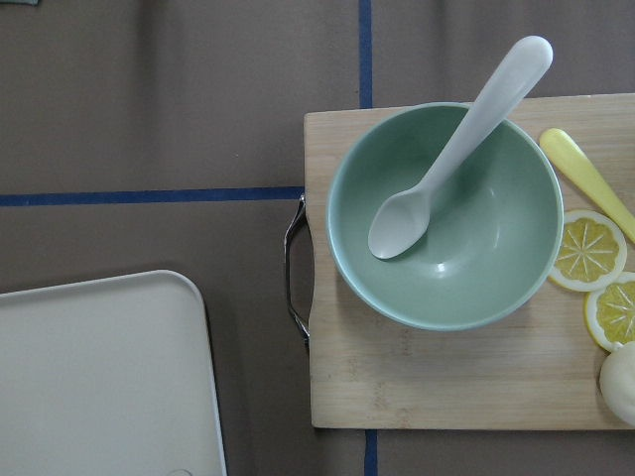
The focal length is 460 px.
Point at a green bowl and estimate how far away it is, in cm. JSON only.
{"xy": [486, 252], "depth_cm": 30.0}
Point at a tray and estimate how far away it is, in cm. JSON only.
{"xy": [109, 394], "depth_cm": 36.9}
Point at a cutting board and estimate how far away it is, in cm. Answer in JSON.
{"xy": [521, 372], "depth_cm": 32.7}
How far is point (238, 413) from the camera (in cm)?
35.9
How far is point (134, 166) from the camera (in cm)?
38.1
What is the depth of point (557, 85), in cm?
35.0
